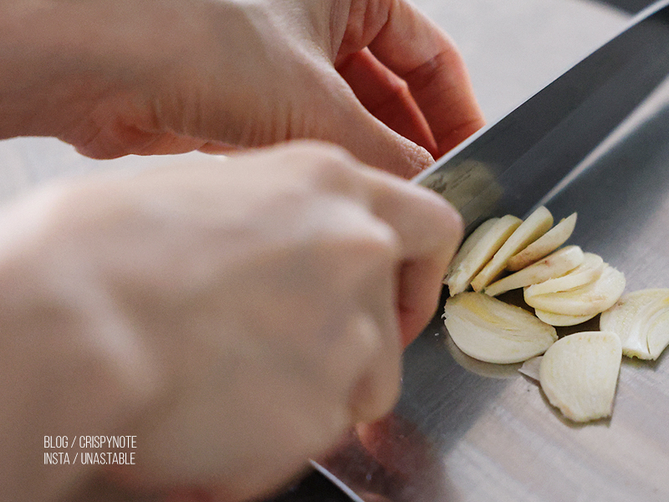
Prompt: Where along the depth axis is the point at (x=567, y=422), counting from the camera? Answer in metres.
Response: That's 0.182 metres.

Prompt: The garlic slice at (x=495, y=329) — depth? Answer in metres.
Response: About 0.193 metres from the camera.

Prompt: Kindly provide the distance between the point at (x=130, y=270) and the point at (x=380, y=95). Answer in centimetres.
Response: Approximately 14.9 centimetres.

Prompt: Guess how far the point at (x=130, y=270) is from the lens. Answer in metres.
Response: 0.115 metres from the camera.

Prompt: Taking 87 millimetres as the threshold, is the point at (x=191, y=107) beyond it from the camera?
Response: yes

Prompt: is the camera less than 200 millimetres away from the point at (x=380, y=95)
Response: no

